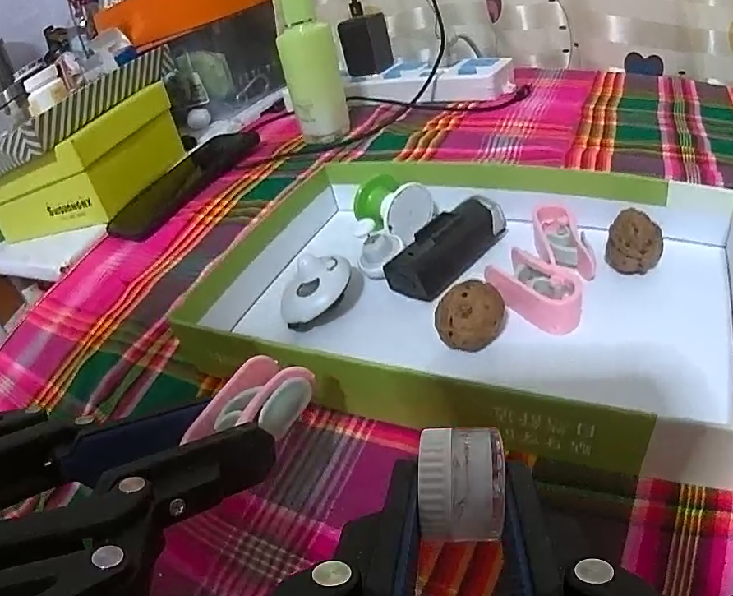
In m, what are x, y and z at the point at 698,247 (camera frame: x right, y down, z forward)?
(0.166, -0.030, 0.216)

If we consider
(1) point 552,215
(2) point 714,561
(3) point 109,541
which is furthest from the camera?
(1) point 552,215

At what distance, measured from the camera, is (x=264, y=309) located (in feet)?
0.867

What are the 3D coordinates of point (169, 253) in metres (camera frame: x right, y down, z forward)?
(-0.149, -0.035, 0.361)

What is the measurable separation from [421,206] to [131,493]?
210 millimetres

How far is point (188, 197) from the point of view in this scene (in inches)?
16.51

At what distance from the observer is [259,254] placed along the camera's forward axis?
0.270 m

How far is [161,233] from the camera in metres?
0.389

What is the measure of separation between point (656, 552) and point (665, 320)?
105 millimetres

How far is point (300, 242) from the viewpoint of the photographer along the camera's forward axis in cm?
29.9

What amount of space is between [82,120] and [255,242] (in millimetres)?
337

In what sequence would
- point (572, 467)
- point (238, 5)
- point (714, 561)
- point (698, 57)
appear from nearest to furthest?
point (714, 561), point (572, 467), point (698, 57), point (238, 5)

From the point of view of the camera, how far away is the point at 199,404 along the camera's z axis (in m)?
0.156

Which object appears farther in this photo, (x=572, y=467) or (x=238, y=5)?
(x=238, y=5)

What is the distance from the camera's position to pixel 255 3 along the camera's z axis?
569 mm

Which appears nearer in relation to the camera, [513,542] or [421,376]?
[513,542]

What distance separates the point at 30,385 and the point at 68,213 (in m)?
0.256

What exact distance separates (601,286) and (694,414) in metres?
0.079

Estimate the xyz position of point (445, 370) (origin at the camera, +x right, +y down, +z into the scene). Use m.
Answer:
(0.032, 0.029, 0.201)

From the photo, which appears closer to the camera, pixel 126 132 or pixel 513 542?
pixel 513 542

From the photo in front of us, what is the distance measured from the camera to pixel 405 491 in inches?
3.96

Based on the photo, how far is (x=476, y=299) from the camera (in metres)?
0.194

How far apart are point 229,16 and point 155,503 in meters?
0.620
